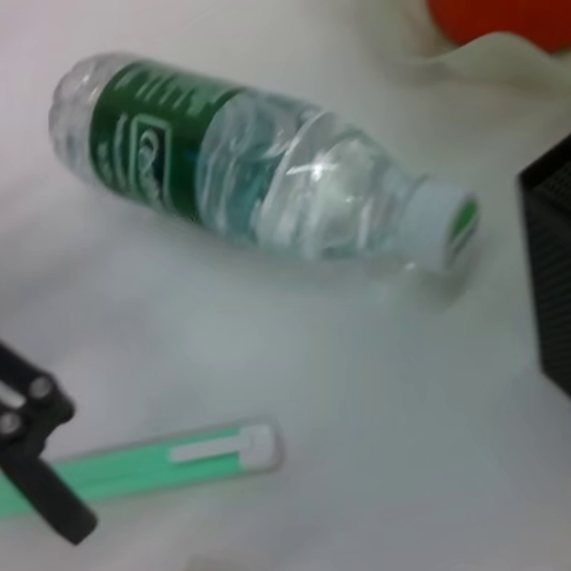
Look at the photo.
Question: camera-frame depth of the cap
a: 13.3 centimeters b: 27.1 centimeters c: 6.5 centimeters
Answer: b

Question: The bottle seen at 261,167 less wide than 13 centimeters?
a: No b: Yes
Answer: b

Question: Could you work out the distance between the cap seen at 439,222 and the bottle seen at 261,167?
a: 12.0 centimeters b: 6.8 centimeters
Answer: b

